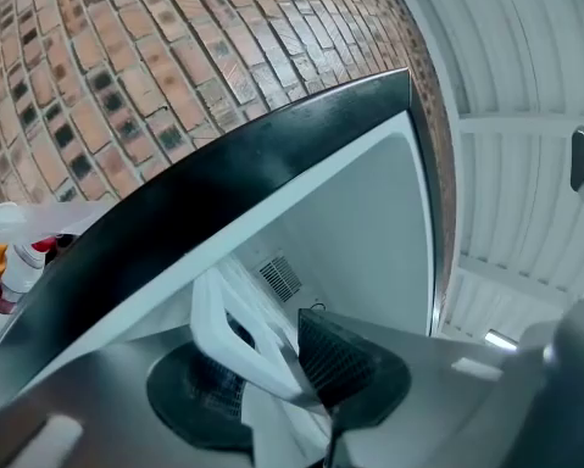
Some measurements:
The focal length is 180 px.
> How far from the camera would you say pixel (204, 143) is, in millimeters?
313 millimeters.
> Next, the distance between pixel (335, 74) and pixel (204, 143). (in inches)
16.1 inches.
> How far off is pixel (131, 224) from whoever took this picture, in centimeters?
3.9 centimeters.
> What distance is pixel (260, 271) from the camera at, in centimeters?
29.3 centimeters.
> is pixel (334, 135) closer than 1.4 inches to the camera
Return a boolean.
False
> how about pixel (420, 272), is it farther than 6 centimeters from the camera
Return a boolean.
True
